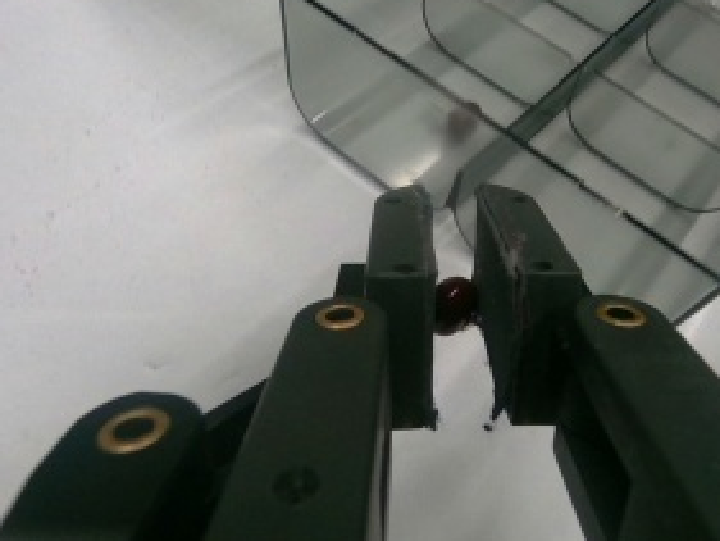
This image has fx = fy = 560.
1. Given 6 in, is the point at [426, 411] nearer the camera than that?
Yes.
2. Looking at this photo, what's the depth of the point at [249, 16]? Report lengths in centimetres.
Approximately 19.7 cm.
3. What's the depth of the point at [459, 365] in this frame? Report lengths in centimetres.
Its depth is about 13.7 cm.
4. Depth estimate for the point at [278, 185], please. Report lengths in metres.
Estimated at 0.161 m.
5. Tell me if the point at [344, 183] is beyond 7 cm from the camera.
Yes.
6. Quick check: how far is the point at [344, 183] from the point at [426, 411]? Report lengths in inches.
3.7 in or so.
